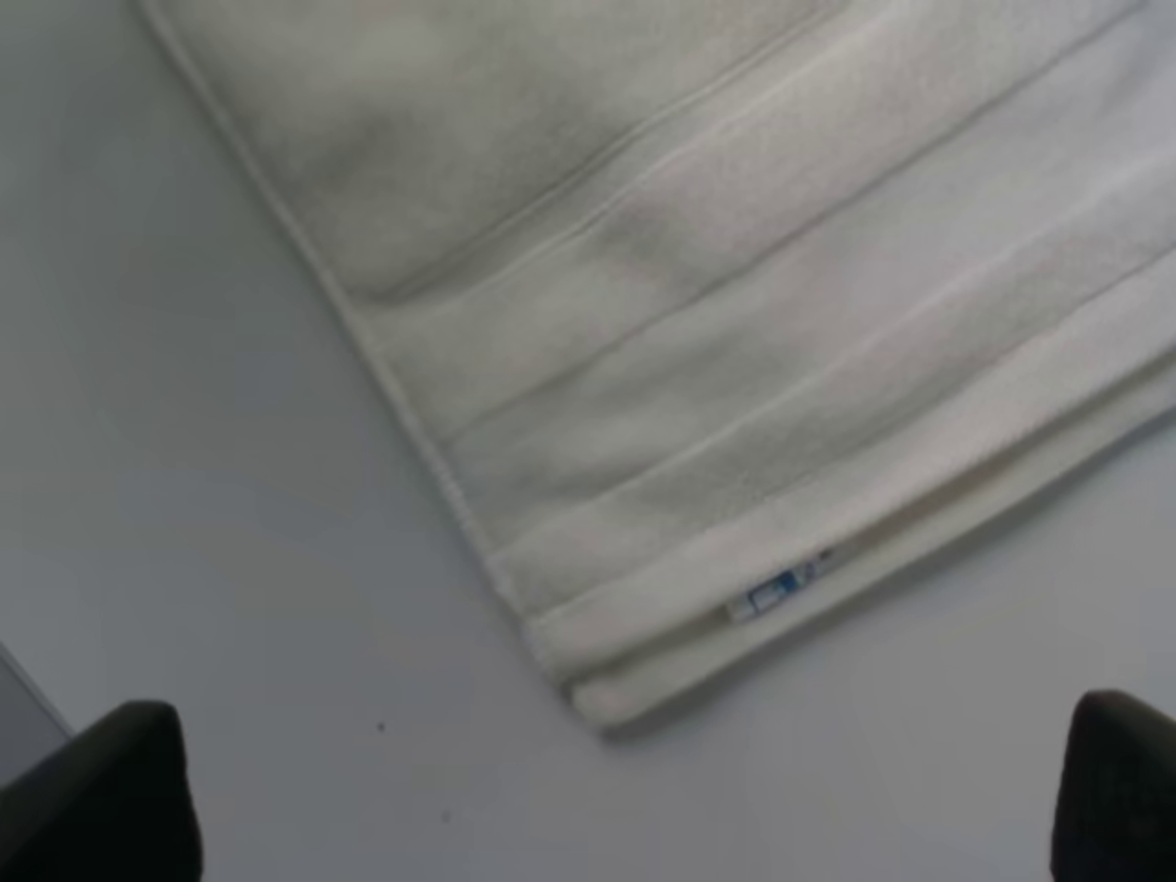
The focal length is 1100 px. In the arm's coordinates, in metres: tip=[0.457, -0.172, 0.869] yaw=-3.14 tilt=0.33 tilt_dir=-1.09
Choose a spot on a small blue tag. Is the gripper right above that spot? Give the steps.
Small blue tag: pixel (770, 592)
Where the gripper would land: (697, 519)
Error right in the image: about 0.017 m
Error up in the image: about -0.017 m
Image right, in the arm's axes = (cos(yaw), sin(yaw)) = (cos(-3.14), sin(-3.14)) = (-1.000, -0.002)
Image up, in the arm's axes = (-sin(yaw), cos(yaw)) = (0.002, -1.000)
Move = error right * image right + error up * image up = 0.017 * (-1.000, -0.002) + (-0.017) * (0.002, -1.000) = (-0.017, 0.017) m
Target = tip + move = (0.457, -0.172) + (-0.017, 0.017) = (0.440, -0.155) m
Length of the move = sqrt((-0.017)^2 + 0.017^2) = 0.024 m
Lined up (within 0.02 m)? 0.024 >= 0.02, so no
